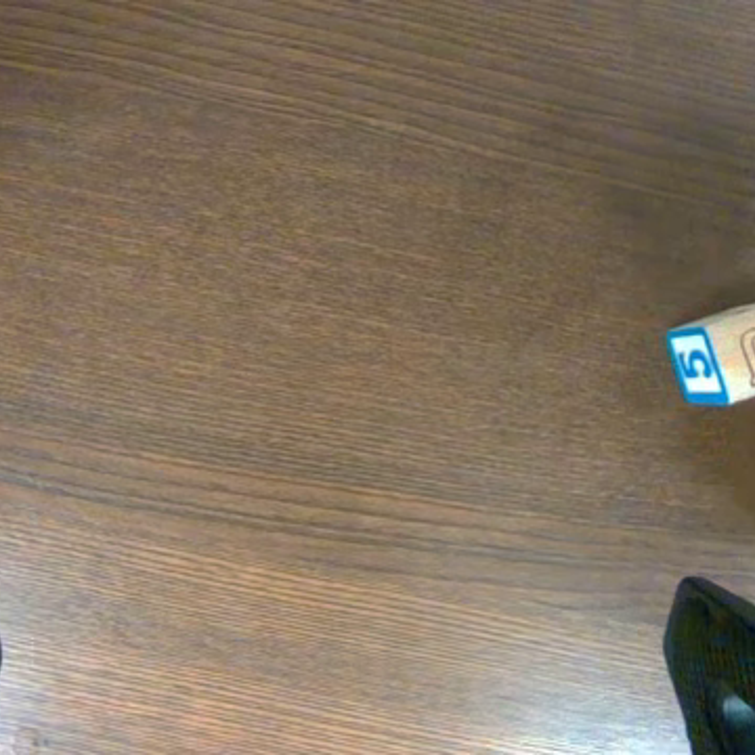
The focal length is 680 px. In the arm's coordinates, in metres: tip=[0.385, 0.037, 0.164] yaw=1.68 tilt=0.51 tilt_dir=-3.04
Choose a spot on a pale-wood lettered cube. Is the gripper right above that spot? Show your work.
Pale-wood lettered cube: pixel (739, 359)
Where the gripper would land: (332, 489)
Gap right in the image ≈ 0.143 m
Gap up in the image ≈ 0.050 m
Image right, in the arm's axes = (cos(yaw), sin(yaw)) = (cos(1.68), sin(1.68)) = (-0.109, 0.994)
Image up, in the arm's axes = (-sin(yaw), cos(yaw)) = (-0.994, -0.109)
Move = gap right × image right + gap up × image up = 0.143 × (-0.109, 0.994) + 0.050 × (-0.994, -0.109) = (-0.065, 0.137) m
New position = tip + move = (0.385, 0.037) + (-0.065, 0.137) = (0.320, 0.174) m
Distance to move = √((-0.065)² + 0.137²) = 0.152 m
Lined up (within 0.02 m)? 0.152 ≥ 0.02, so no
